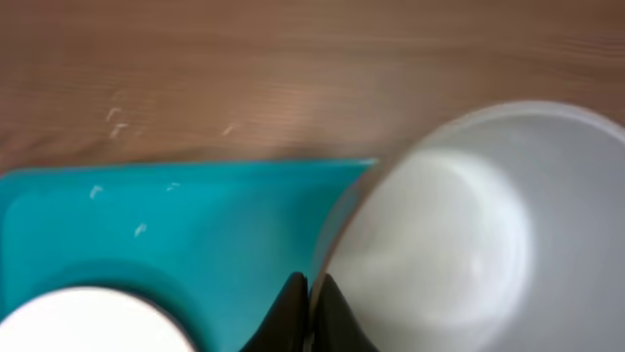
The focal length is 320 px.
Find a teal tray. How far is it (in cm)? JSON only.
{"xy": [189, 235], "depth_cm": 25.9}
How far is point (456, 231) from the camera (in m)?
0.12
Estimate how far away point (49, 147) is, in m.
0.27
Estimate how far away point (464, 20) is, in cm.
26.0
